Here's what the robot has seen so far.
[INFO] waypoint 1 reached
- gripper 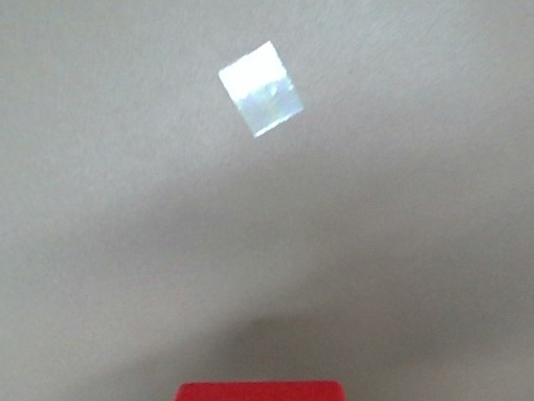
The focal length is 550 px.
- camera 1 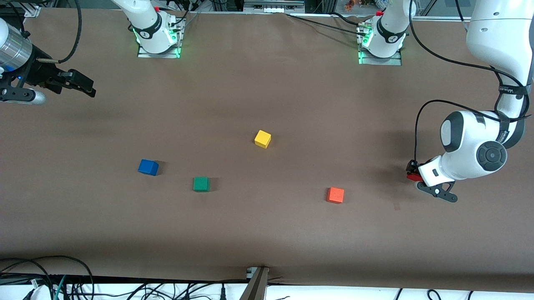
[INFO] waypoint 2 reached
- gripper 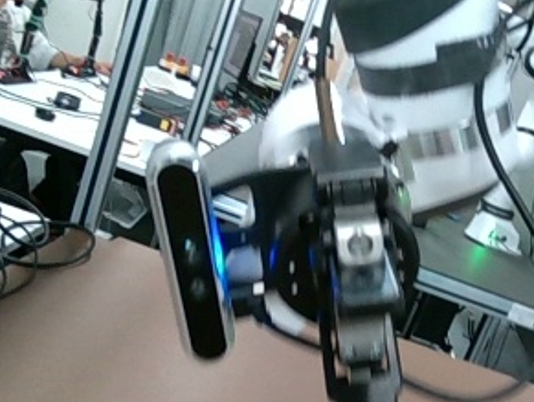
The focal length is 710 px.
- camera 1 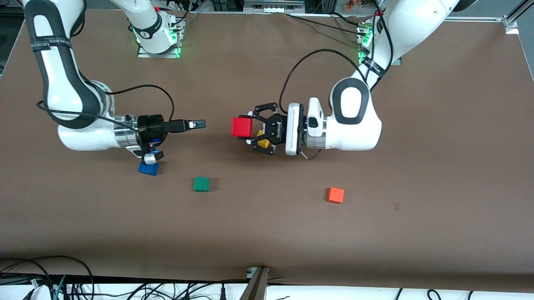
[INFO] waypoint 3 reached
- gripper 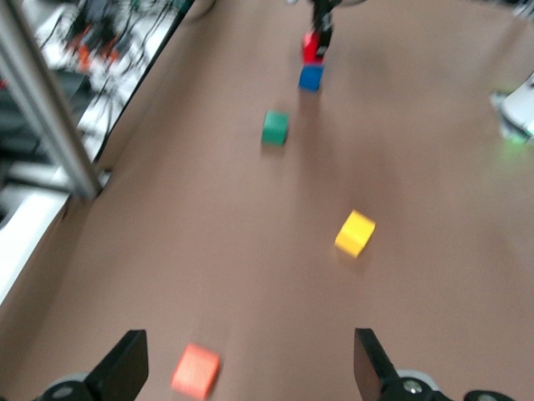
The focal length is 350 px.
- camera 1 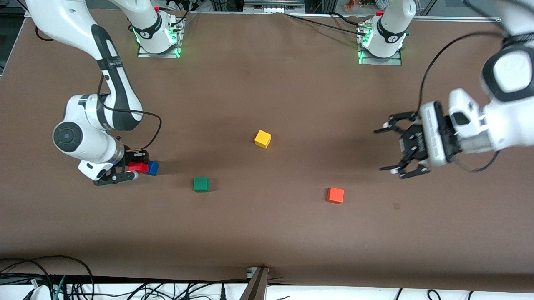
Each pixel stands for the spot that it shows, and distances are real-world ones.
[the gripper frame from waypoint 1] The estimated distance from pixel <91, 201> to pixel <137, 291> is 4 cm.
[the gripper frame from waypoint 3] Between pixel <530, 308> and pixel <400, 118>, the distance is 51 cm.
